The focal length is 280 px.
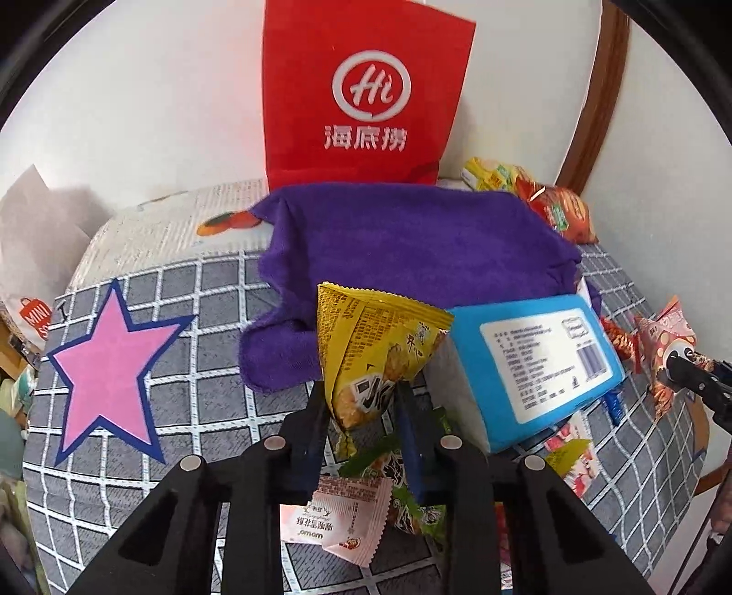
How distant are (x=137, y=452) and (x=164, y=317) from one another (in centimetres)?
11.6

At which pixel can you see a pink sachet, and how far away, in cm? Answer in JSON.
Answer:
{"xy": [339, 522], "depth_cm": 11.5}

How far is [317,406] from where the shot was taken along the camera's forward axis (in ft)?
0.32

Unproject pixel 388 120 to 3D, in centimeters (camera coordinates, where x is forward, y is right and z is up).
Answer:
(25.6, 3.0, 21.9)

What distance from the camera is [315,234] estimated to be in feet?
0.91

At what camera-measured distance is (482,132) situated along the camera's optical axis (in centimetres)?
40.6

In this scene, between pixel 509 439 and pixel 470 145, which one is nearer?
pixel 509 439

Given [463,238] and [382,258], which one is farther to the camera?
[463,238]

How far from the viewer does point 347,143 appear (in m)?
0.27

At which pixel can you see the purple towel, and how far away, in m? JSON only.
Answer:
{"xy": [403, 243], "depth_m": 0.287}

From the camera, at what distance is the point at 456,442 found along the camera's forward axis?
0.247 feet

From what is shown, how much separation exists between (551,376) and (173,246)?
36.7 centimetres

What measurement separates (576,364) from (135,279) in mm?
381

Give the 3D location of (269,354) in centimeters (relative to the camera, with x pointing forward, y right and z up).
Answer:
(16.4, -5.6, -2.2)

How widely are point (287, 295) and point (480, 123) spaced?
0.48 meters

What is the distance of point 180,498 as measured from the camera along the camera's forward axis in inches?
1.90

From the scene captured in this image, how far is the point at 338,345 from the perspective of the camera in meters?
0.10

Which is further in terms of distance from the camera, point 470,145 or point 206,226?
point 470,145

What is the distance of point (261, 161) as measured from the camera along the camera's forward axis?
352mm

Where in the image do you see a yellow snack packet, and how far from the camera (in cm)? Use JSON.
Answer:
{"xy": [373, 348], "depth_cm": 10.1}

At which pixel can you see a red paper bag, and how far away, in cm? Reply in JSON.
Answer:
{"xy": [366, 96], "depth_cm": 22.7}
